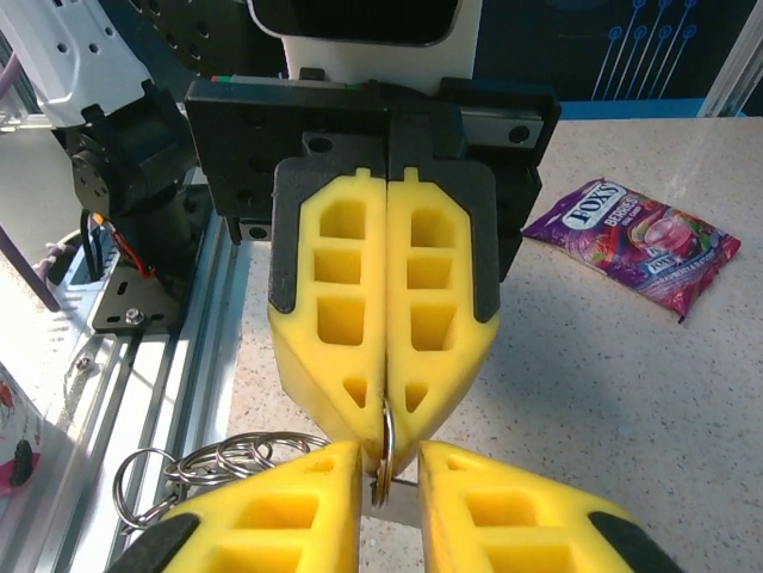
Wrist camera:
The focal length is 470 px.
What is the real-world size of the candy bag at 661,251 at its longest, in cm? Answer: about 16.2 cm
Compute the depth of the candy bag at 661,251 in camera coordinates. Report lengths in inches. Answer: about 16.5 in
